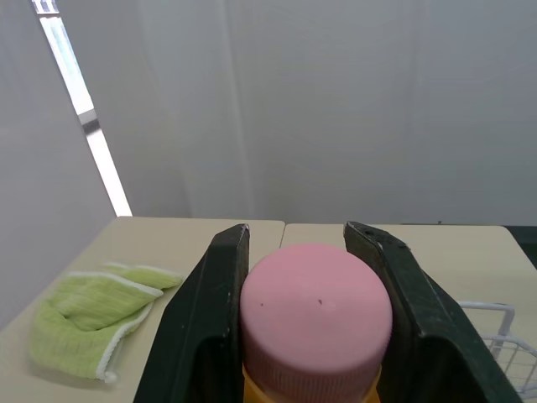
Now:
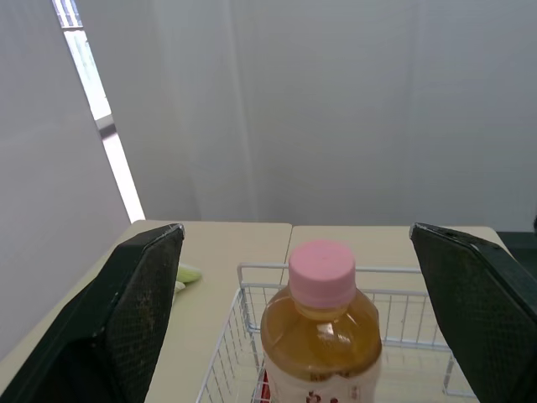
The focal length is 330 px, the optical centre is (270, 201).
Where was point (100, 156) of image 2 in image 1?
[83, 152]
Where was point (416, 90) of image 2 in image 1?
[417, 77]
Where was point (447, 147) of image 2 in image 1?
[451, 138]
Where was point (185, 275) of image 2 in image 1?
[164, 281]
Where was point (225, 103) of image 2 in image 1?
[214, 95]
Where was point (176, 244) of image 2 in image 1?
on the gripper
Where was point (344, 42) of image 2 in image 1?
[339, 27]
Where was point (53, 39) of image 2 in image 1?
[25, 27]
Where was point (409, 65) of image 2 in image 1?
[410, 50]
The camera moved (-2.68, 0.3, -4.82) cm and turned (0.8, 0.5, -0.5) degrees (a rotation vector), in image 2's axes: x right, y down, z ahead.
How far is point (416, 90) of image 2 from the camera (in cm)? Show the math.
Match in image 1: (417, 77)
Lens distortion: small
Without the rotation = (417, 77) rotated by (-0.8, -0.5, 0.5) degrees = (414, 84)
Parallax in y = 84 − 90 = -6 px, too small to triangulate
Estimated depth ≈ 82.5 cm
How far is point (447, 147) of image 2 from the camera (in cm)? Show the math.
Match in image 1: (451, 138)
Lens distortion: small
Without the rotation = (451, 138) rotated by (-0.8, -0.5, 0.5) degrees = (447, 145)
Parallax in y = 145 − 147 = -2 px, too small to triangulate
Estimated depth ≈ 87.2 cm
